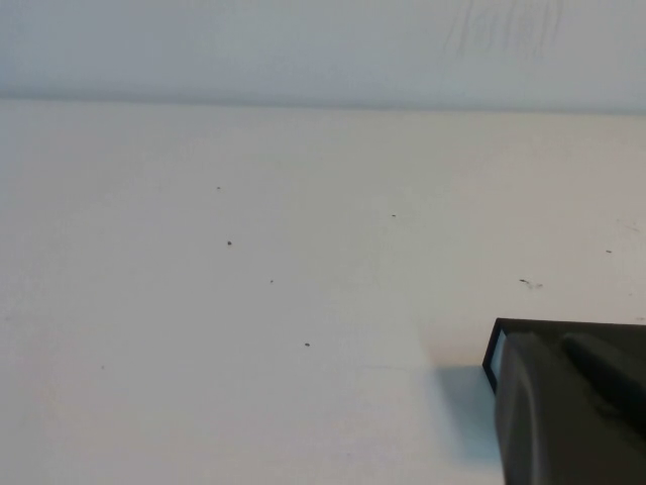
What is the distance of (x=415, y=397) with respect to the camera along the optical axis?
1.045ft

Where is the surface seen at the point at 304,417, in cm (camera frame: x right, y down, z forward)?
(-0.7, 8.3, 30.4)

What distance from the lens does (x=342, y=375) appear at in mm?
328

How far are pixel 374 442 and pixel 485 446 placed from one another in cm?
5.3

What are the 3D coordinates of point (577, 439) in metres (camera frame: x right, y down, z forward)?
(0.030, 0.022, 0.072)

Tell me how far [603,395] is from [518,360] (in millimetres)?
16

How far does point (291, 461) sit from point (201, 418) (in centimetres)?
5.0

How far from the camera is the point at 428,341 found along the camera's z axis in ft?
1.173

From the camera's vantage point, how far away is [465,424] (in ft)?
0.993

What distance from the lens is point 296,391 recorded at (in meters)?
0.317

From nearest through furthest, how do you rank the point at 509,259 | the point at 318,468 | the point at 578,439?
the point at 578,439 < the point at 318,468 < the point at 509,259

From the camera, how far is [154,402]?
307mm

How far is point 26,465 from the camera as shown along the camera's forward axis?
273mm

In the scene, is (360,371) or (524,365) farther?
(360,371)

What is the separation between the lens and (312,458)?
0.931ft

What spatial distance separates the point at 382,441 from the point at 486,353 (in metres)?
0.092

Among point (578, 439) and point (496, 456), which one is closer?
point (578, 439)

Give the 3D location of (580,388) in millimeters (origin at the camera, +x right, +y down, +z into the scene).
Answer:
(37, 19, 87)

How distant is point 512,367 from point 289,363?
0.783 ft

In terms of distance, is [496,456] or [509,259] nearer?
[496,456]

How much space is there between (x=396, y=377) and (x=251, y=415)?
0.081m

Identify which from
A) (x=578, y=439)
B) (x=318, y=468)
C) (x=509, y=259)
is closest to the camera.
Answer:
(x=578, y=439)

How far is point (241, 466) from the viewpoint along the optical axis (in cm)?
28.1
